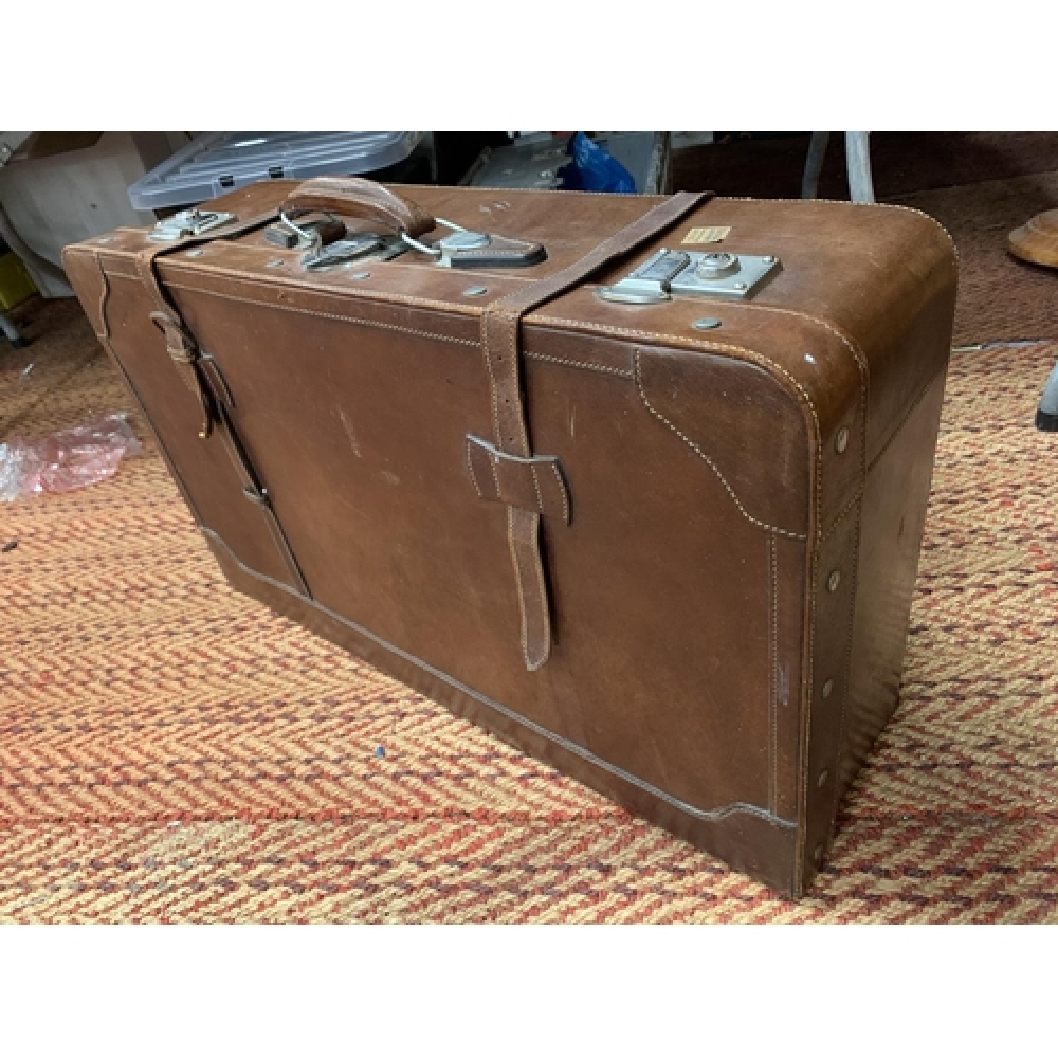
- Depth of the chrome latch at x=692, y=278 from the viewer?
A: 77.5 centimetres
B: 27.6 centimetres
C: 16.5 centimetres
D: 46.3 centimetres
- A
- What is the depth value of the plastic storage box?
A: 45.0 centimetres
B: 65.9 centimetres
C: 141.3 centimetres
D: 96.5 centimetres
- C
- how far is it the brown leather suitcase at x=566, y=464 to the plastic storage box at x=265, y=161
A: 78.3 centimetres
B: 48.0 centimetres
- A
- Need depth of the handle grip from the camera.
A: 265.5 centimetres
B: 454.3 centimetres
C: 90.7 centimetres
D: 155.2 centimetres
- C
- Depth of the brown leather suitcase from the viewer?
A: 165.8 centimetres
B: 344.3 centimetres
C: 79.9 centimetres
- C
- distance from camera to the surface at x=123, y=900?
A: 97.1 centimetres
B: 56.4 centimetres
- A
